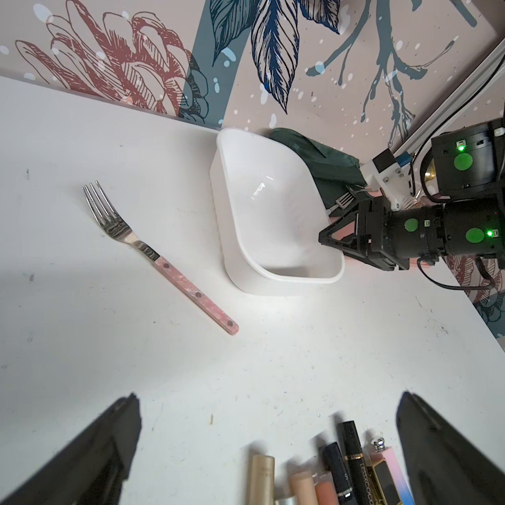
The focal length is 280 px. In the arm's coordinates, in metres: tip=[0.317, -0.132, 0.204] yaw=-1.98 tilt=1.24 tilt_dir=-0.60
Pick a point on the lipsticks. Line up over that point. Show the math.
Lipsticks: at (342, 476)
Spot straight below the gripper: (150, 469)
Error right in the image: about 0.177 m
Error up in the image: about 0.001 m
Image right, in the arm's axes = (cos(yaw), sin(yaw)) = (cos(-1.98), sin(-1.98)) = (-0.398, -0.917)
Image up, in the arm's axes = (-sin(yaw), cos(yaw)) = (0.917, -0.398)
Move = error right * image right + error up * image up = 0.177 * (-0.398, -0.917) + 0.001 * (0.917, -0.398) = (-0.070, -0.163) m
Target = tip + move = (0.317, -0.132) + (-0.070, -0.163) = (0.247, -0.295) m
Length of the move = sqrt((-0.070)^2 + (-0.163)^2) = 0.177 m
Lined up to begin with (within 0.02 m)? 0.177 >= 0.02, so no
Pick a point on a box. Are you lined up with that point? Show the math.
Box: at (272, 210)
Spot straight below the gripper: (150, 469)
Error right in the image: about 0.108 m
Error up in the image: about 0.331 m
Image right, in the arm's axes = (cos(yaw), sin(yaw)) = (cos(-1.98), sin(-1.98)) = (-0.398, -0.917)
Image up, in the arm's axes = (-sin(yaw), cos(yaw)) = (0.917, -0.398)
Move = error right * image right + error up * image up = 0.108 * (-0.398, -0.917) + 0.331 * (0.917, -0.398) = (0.261, -0.231) m
Target = tip + move = (0.317, -0.132) + (0.261, -0.231) = (0.578, -0.363) m
Length of the move = sqrt(0.261^2 + (-0.231)^2) = 0.349 m
Lined up (within 0.02 m)? 0.349 >= 0.02, so no
